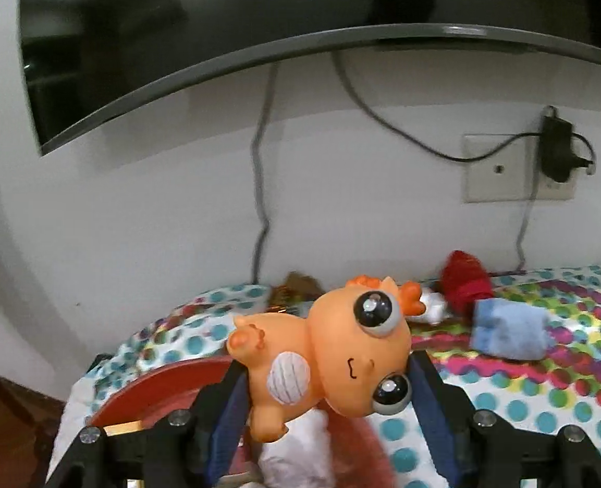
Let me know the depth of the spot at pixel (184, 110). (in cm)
35.4

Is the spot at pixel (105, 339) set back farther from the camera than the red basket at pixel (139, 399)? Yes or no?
Yes

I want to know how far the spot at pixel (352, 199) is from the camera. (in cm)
38.1

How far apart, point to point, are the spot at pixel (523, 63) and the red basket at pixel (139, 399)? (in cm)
58.1

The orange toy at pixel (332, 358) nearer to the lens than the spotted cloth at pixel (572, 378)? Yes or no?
Yes

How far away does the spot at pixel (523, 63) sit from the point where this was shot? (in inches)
10.1

